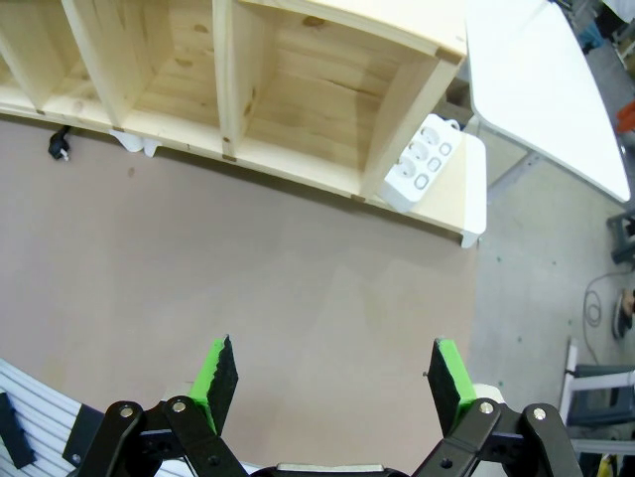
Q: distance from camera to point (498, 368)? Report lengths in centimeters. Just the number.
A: 146.2
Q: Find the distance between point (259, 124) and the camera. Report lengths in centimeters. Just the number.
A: 50.1
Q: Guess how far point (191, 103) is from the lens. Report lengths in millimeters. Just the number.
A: 495
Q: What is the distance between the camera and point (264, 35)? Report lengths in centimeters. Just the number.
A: 39.4
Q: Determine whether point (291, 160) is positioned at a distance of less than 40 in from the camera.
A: yes
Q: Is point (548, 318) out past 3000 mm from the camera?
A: no
